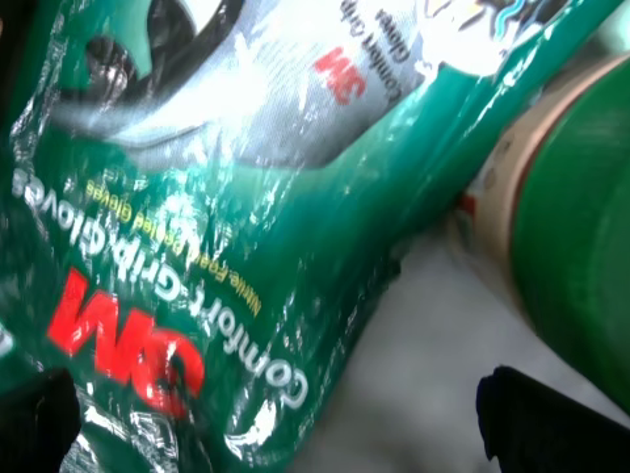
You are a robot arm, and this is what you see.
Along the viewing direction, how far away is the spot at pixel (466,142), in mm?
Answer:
97 mm
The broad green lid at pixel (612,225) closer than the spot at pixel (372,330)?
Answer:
yes
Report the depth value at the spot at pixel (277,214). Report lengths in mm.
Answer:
110 mm
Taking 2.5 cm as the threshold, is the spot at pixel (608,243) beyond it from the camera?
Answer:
yes
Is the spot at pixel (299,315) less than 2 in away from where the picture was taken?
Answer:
no
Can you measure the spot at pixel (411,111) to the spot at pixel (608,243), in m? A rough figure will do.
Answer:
0.05 m
